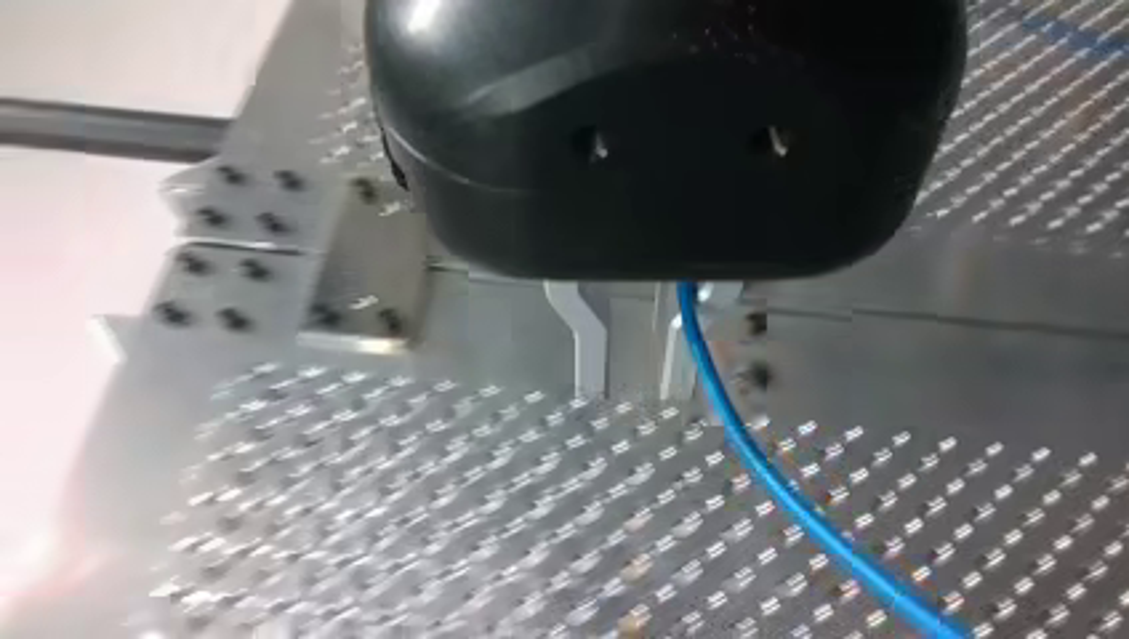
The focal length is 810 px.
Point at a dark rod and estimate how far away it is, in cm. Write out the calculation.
Pixel: (41, 126)
Opposite edges: (110, 156), (114, 111)
Apparent size = √((114 - 110)² + (156 - 111)²) = 45 px
Actual size ≈ 2.7 cm
Depth = focal length · actual size / apparent size = 810 · 2.7 / 45 = 48.6 cm
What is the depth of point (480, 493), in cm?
33.2
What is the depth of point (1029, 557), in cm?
32.3
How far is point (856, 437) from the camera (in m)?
0.351
